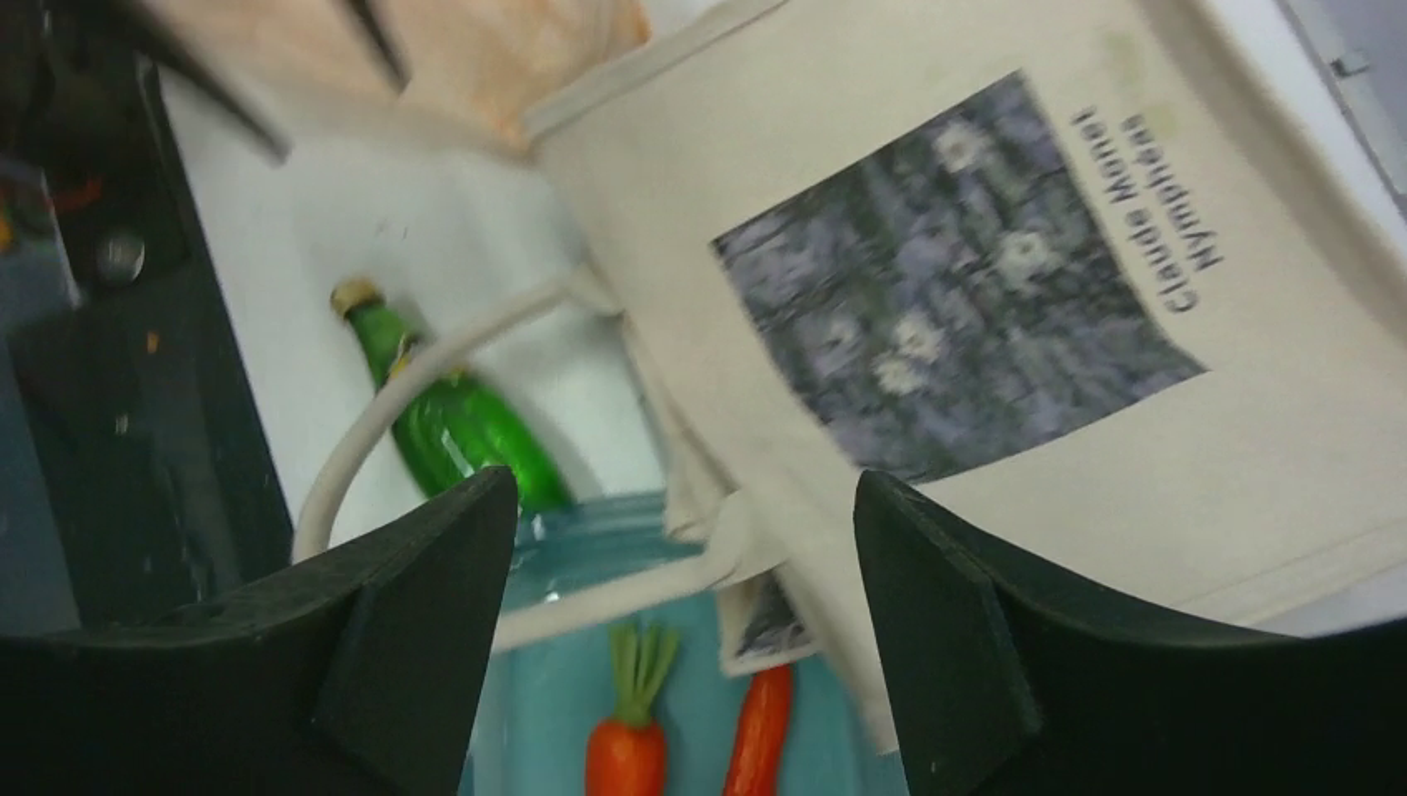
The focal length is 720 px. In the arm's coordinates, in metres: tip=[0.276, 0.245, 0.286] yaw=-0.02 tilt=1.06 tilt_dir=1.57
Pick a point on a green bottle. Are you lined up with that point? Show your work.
Green bottle: pixel (462, 431)
Going straight down, the gripper lands at: (700, 508)
Offset right in the image ≈ -0.131 m
Offset up in the image ≈ 0.043 m
Image right, in the arm's axes = (cos(yaw), sin(yaw)) = (cos(-0.02), sin(-0.02)) = (1.000, -0.020)
Image up, in the arm's axes = (-sin(yaw), cos(yaw)) = (0.020, 1.000)
Move = offset right × image right + offset up × image up = -0.131 × (1.000, -0.020) + 0.043 × (0.020, 1.000) = (-0.130, 0.046) m
New position = tip + move = (0.276, 0.245) + (-0.130, 0.046) = (0.146, 0.291) m
Distance to move = √((-0.130)² + 0.046²) = 0.138 m
Lined up (within 0.02 m)? 0.138 ≥ 0.02, so no
